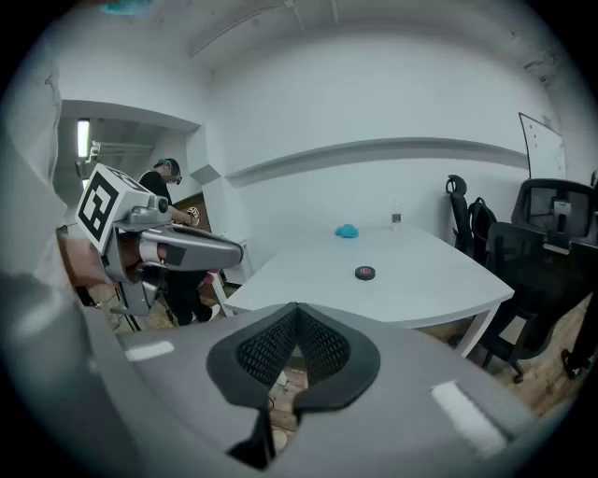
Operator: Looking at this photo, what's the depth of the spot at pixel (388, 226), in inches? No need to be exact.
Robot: approximately 41in
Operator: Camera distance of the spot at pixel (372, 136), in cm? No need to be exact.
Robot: approximately 94cm
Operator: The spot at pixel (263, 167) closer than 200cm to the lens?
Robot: yes
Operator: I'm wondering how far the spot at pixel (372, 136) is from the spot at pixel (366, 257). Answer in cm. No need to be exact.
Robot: approximately 101cm
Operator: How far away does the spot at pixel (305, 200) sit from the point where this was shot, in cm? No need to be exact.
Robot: approximately 138cm
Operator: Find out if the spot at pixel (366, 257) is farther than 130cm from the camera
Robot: no
